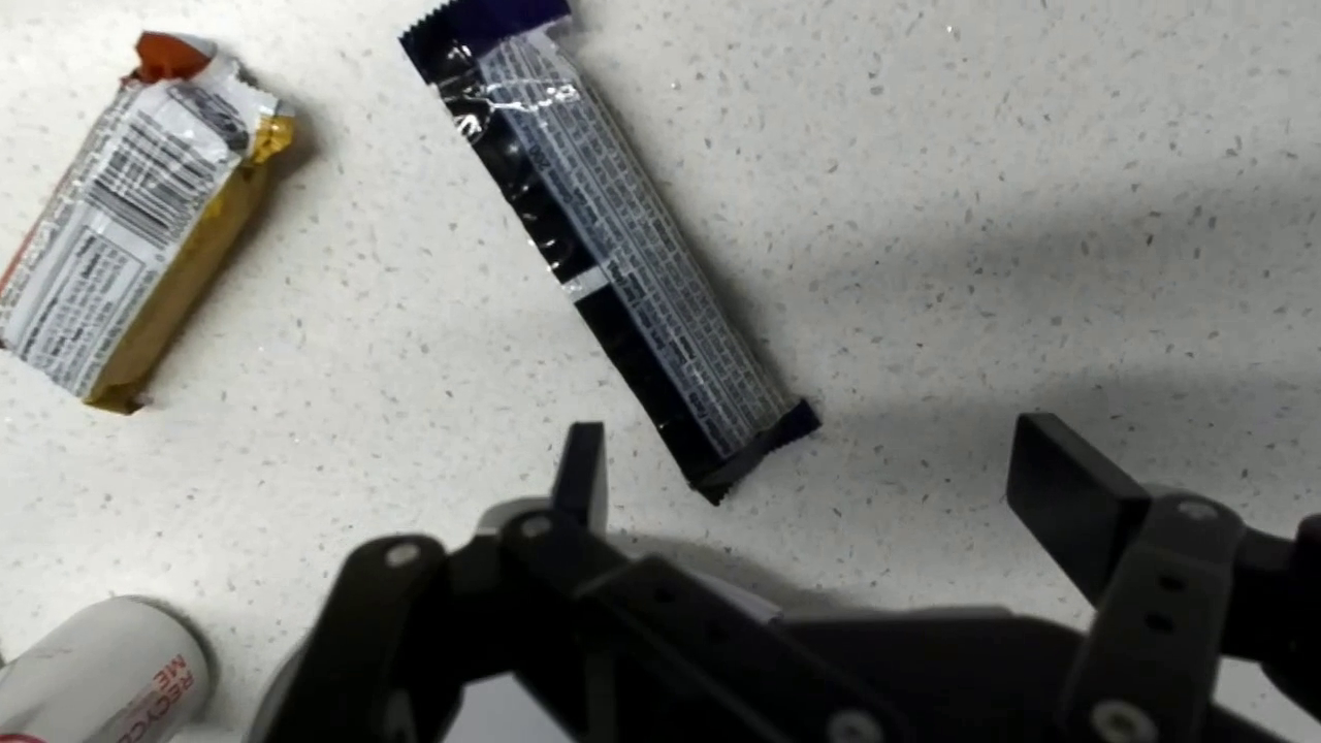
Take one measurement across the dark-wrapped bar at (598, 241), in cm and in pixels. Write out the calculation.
Real size: about 3.8 cm
Edges: (552, 272), (662, 200)
Size in pixels = sqrt((662 - 552)^2 + (272 - 200)^2) = 131 px
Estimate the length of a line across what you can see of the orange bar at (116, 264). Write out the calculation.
Real size: about 11.3 cm
Edges: (50, 379), (236, 59)
Size in pixels = sqrt((236 - 50)^2 + (379 - 59)^2) = 370 px
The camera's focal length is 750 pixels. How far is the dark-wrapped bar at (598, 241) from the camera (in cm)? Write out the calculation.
Distance from the camera = focal length * real size / size in pixels = 750 * 3.8 / 131 = 21.8 cm
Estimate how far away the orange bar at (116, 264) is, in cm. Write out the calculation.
Distance from the camera = focal length * real size / size in pixels = 750 * 11.3 / 370 = 22.9 cm
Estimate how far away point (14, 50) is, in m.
0.223
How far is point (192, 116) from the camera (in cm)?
20.3
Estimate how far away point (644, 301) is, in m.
0.214
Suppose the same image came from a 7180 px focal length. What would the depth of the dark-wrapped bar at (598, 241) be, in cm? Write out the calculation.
Distance from the camera = focal length * real size / size in pixels = 7180 * 3.8 / 131 = 208.3 cm
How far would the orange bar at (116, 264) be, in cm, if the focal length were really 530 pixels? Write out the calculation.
Distance from the camera = focal length * real size / size in pixels = 530 * 11.3 / 370 = 16.2 cm
